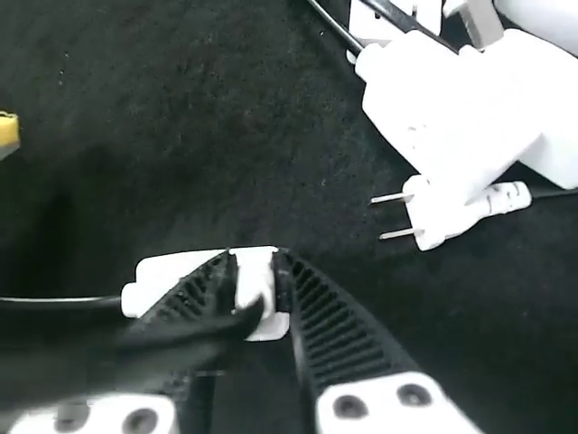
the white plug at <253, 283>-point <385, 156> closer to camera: The white plug at <253, 283>
